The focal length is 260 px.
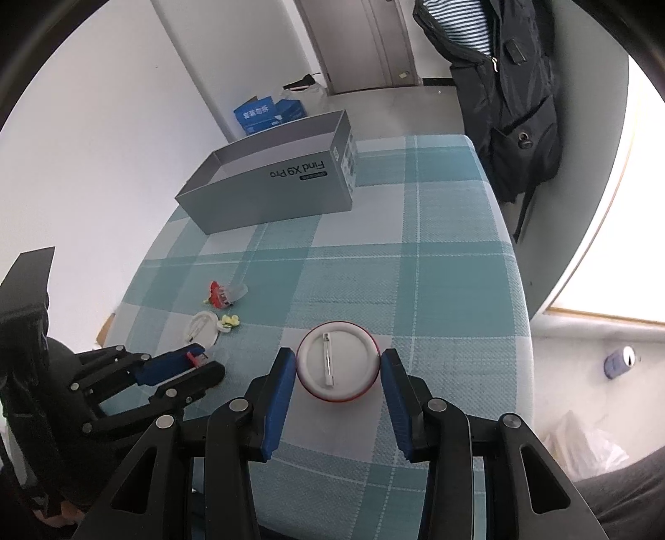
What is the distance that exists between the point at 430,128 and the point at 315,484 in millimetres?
1467

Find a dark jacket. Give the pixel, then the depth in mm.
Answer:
[508, 103], 247 mm

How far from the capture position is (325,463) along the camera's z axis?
111 mm

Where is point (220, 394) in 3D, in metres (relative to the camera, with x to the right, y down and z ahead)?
(-0.080, 0.086, 0.154)

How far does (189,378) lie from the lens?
5.28 inches

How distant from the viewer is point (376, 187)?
0.231 m

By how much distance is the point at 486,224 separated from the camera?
0.550 ft

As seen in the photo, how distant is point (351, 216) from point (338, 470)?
0.189m

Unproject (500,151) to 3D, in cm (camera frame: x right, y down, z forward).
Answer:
(25.2, -18.7, 30.1)

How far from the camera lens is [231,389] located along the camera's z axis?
15.5 cm

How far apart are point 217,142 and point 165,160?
0.334 meters

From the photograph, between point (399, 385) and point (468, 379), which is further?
point (468, 379)

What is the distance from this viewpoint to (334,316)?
165mm

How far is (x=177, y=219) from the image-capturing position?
1.129 feet

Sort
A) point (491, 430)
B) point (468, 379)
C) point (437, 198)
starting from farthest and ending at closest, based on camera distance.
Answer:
point (437, 198) > point (468, 379) > point (491, 430)

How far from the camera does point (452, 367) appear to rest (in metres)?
0.121

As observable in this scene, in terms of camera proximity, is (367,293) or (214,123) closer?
(367,293)

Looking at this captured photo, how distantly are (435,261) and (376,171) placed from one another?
12.8cm
